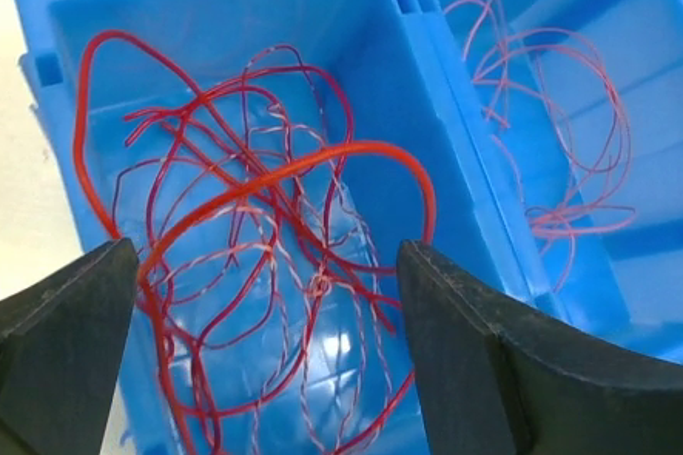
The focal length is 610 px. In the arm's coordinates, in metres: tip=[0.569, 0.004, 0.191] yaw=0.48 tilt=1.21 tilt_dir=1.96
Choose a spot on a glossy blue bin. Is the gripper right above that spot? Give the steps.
Glossy blue bin: at (677, 286)
Spot straight below the gripper: (197, 317)
Error right in the image ≈ 0.260 m
Error up in the image ≈ 0.018 m
Image right, in the arm's axes = (cos(yaw), sin(yaw)) = (cos(0.48), sin(0.48)) = (0.887, 0.462)
Image up, in the arm's axes = (-sin(yaw), cos(yaw)) = (-0.462, 0.887)
Move = error right × image right + error up × image up = 0.260 × (0.887, 0.462) + 0.018 × (-0.462, 0.887) = (0.222, 0.136) m
New position = tip + move = (0.569, 0.004) + (0.222, 0.136) = (0.791, 0.140) m
Length of the move = √(0.222² + 0.136²) = 0.260 m
Lined up (within 0.02 m)? 0.260 ≥ 0.02, so no
